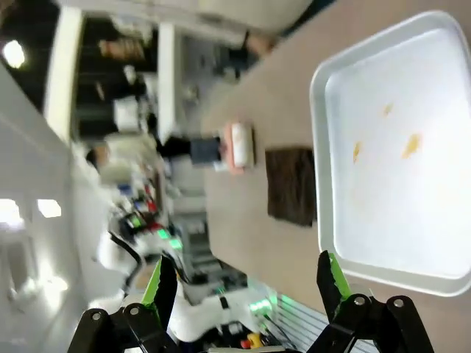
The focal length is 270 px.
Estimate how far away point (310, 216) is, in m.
0.52
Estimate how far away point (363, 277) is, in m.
0.36
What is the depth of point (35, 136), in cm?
313.0
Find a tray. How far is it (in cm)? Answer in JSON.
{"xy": [324, 184], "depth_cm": 46.0}
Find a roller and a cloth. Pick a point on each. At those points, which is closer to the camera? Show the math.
Roller: pixel (239, 144), depth ~ 72.5 cm
Cloth: pixel (291, 184), depth ~ 56.4 cm
Depths: 56.4 < 72.5
Closer to the camera: cloth
